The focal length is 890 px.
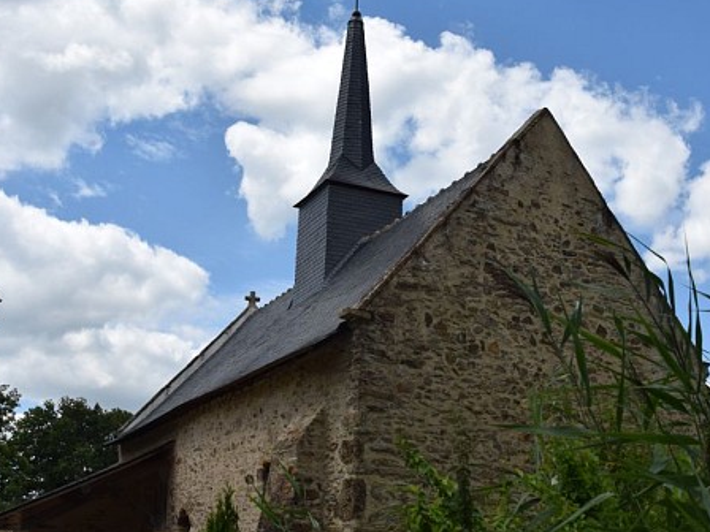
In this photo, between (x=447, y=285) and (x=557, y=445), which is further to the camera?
(x=447, y=285)

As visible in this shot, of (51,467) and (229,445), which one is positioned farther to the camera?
(51,467)

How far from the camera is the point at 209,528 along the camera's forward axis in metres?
11.0

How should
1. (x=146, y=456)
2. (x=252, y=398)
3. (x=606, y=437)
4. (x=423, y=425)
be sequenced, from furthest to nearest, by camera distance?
(x=146, y=456) > (x=252, y=398) > (x=423, y=425) > (x=606, y=437)

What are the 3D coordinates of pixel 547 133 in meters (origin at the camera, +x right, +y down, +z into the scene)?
(2.45, -1.68, 11.22)

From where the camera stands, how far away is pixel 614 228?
11.4 m

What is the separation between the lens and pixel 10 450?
2966cm

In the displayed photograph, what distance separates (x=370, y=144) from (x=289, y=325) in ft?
13.5

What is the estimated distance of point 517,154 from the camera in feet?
35.9

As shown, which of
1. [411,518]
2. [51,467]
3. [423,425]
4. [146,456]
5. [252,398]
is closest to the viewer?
[411,518]

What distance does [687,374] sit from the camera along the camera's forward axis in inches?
83.1

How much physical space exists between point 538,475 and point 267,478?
8.59 meters

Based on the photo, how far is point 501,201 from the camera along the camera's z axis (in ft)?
35.1

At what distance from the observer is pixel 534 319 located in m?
10.6

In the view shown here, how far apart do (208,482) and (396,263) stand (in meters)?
5.54

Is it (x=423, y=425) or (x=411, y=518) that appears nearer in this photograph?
(x=411, y=518)

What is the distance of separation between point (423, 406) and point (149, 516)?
8.45m

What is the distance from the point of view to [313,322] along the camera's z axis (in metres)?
11.7

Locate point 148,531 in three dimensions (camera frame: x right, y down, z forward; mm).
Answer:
(-3722, 4805, 16484)

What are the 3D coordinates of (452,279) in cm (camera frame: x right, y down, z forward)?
(112, 15, 1021)

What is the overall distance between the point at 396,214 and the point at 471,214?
518 centimetres

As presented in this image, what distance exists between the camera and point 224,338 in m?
21.4

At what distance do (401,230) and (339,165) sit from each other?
3178mm
